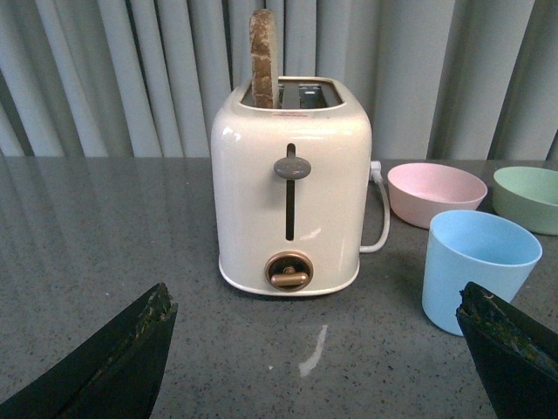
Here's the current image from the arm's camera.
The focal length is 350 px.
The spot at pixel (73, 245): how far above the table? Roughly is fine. 0 mm
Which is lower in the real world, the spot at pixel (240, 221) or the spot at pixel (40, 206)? the spot at pixel (40, 206)
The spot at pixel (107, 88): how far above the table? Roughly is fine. 117 mm
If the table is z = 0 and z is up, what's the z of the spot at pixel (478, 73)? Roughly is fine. 146 mm
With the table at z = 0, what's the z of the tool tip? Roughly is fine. 154 mm
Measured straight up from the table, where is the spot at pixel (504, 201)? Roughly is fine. 26 mm
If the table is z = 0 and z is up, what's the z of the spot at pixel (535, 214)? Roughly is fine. 25 mm
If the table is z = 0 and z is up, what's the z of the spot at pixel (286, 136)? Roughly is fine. 152 mm
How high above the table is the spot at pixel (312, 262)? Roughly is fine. 49 mm
